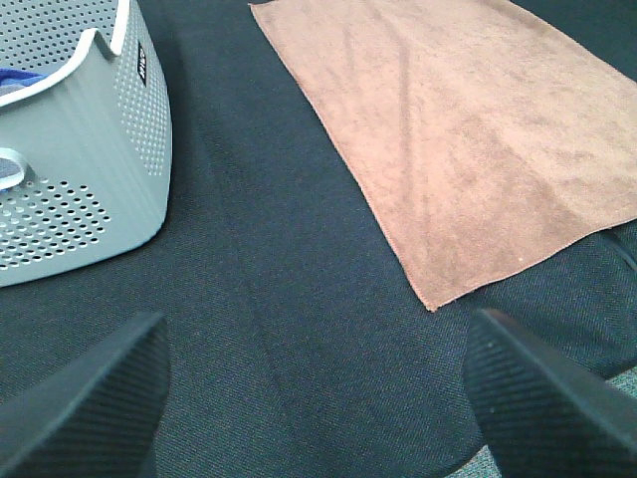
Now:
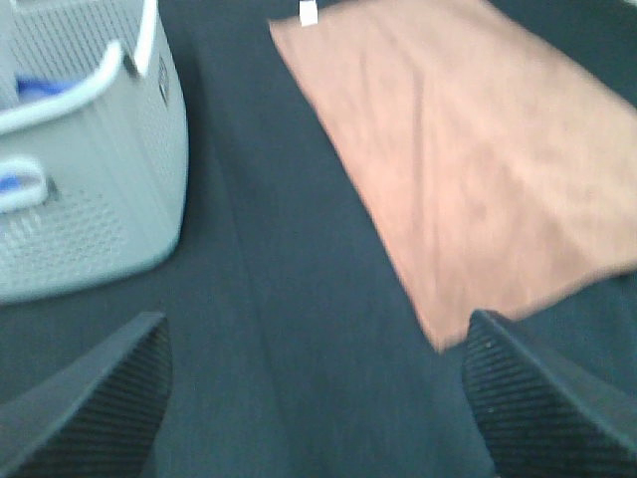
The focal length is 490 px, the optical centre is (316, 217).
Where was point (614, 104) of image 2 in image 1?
[601, 69]
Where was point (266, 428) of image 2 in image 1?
[261, 403]
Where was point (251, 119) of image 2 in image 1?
[236, 99]
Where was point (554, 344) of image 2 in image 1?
[548, 307]
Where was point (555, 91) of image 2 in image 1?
[542, 59]
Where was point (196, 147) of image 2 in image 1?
[181, 130]
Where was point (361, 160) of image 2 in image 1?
[349, 136]
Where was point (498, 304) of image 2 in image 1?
[490, 270]
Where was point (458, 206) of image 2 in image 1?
[448, 177]
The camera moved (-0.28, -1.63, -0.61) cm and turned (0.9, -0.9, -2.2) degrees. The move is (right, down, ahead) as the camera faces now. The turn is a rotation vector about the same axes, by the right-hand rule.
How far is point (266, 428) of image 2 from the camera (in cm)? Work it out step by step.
Match in image 1: (261, 403)
Lens distortion: small
Corrected for the turn = (261, 403) rotated by (-0.9, 0.9, 2.2) degrees = (261, 409)
Disparity in y = 409 - 428 = -19 px
Pixels from centre = 409 - 217 = 192 px
Depth = (focal length * move down - pixels from centre * move ahead) / disparity = (490 * (-1.63) - 192 * (-0.61)) / (-19) = (-798.7 - (-117.12)) / (-19) = -681.58 / (-19) = 35.9 cm
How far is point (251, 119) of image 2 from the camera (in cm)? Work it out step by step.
Match in image 1: (236, 99)
Lens distortion: small
Corrected for the turn = (236, 99) rotated by (-0.9, 0.9, 2.2) degrees = (249, 105)
Disparity in y = 105 - 119 = -14 px
Pixels from centre = 105 - 217 = -112 px
Depth = (focal length * move down - pixels from centre * move ahead) / disparity = (490 * (-1.63) - (-112) * (-0.61)) / (-14) = (-798.7 - 68.32) / (-14) = -867.02 / (-14) = 61.9 cm
